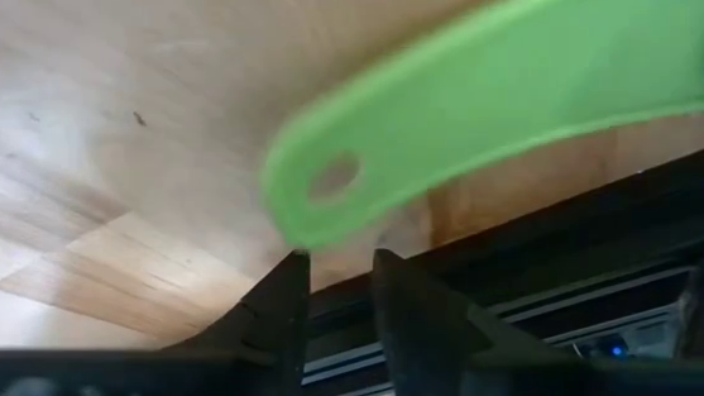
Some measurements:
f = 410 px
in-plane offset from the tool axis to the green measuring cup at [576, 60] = right by 0.032 meters, up by 0.053 meters
